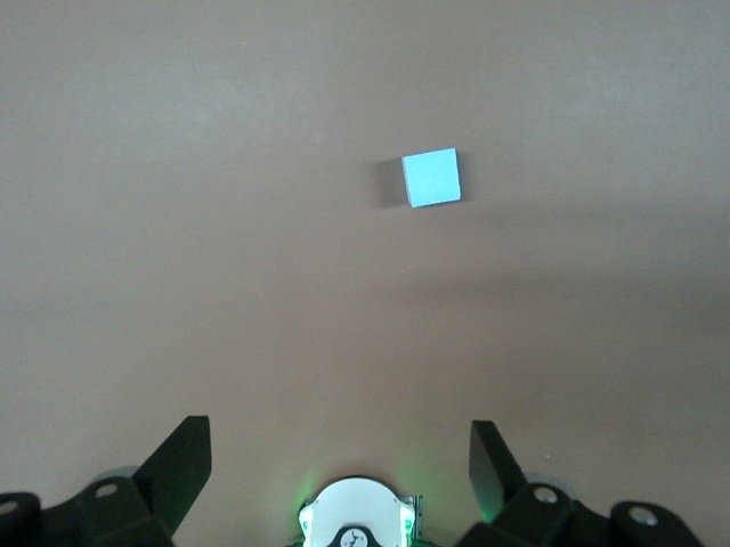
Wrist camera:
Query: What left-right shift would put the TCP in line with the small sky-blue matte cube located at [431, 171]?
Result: 8.3 cm right
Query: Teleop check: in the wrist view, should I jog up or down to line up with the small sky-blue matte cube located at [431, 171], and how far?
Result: 15.6 cm up
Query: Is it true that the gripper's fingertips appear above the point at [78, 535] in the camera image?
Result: yes
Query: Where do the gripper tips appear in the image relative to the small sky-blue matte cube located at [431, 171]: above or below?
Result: below
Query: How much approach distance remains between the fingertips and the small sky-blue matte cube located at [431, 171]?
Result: 36.8 cm
